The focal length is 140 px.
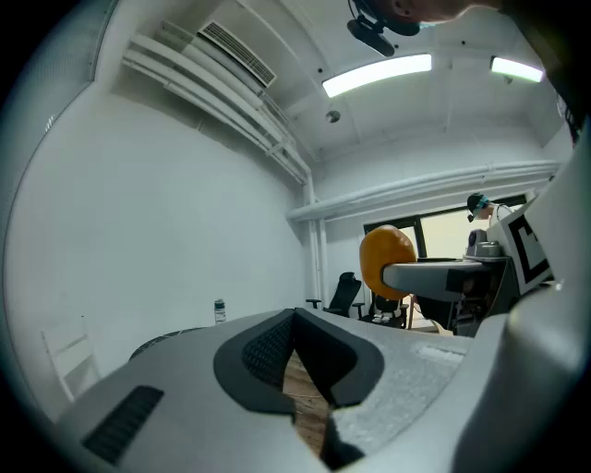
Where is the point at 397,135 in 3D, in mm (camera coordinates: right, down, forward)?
(1890, -1883, 1883)

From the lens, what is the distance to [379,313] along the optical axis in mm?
1589

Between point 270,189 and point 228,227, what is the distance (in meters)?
1.005

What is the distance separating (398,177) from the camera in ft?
5.999

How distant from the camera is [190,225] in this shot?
3.408ft

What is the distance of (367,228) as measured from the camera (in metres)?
2.248

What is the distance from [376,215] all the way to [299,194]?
1.497m

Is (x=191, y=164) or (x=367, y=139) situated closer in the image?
(x=191, y=164)

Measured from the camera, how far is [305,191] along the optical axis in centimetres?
246.5

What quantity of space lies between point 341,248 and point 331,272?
418 mm

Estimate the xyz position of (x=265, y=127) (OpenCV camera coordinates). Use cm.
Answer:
(-34.8, -129.8, 137.2)

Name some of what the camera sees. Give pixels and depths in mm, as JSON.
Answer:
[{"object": "food", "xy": [385, 260], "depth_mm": 135}]

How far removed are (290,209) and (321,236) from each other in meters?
0.771

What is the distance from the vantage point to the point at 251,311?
142.0 centimetres

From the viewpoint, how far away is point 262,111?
4.203 feet

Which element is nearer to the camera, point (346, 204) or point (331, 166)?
point (346, 204)

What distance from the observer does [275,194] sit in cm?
219.5
